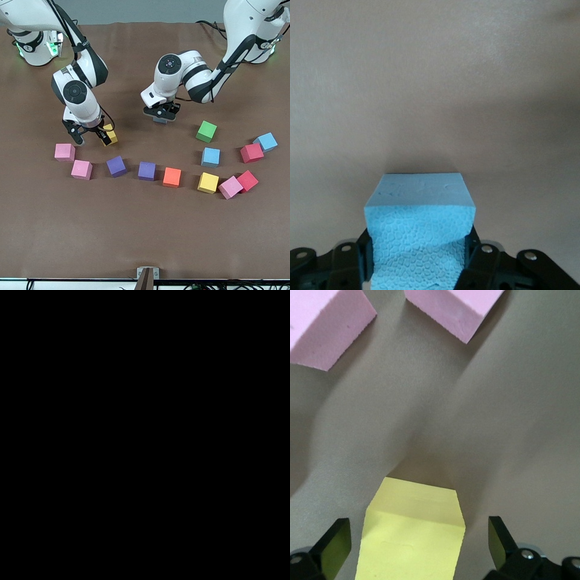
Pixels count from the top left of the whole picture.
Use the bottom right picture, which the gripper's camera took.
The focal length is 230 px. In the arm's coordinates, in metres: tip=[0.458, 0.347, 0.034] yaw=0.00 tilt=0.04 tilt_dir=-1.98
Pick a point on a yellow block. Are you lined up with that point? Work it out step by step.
Yellow block: pixel (413, 532)
Going straight down, the gripper lands at: (420, 521)
Offset right in the image ≈ -0.002 m
Offset up in the image ≈ 0.007 m (measured in the arm's xy plane; from this camera angle, the point appears below the landing spot)
Image right, in the arm's axes = (cos(yaw), sin(yaw)) = (cos(0.00), sin(0.00)) = (1.000, 0.000)
Image up, in the arm's axes = (-sin(yaw), cos(yaw)) = (0.000, 1.000)
Move = offset right × image right + offset up × image up = -0.002 × (1.000, 0.000) + 0.007 × (0.000, 1.000) = (-0.002, 0.007) m
Target = tip + move = (0.458, 0.347) + (-0.002, 0.007) = (0.456, 0.354) m
Length of the move = √((-0.002)² + 0.007²) = 0.007 m
Lined up (within 0.02 m)? 0.007 < 0.02, so yes
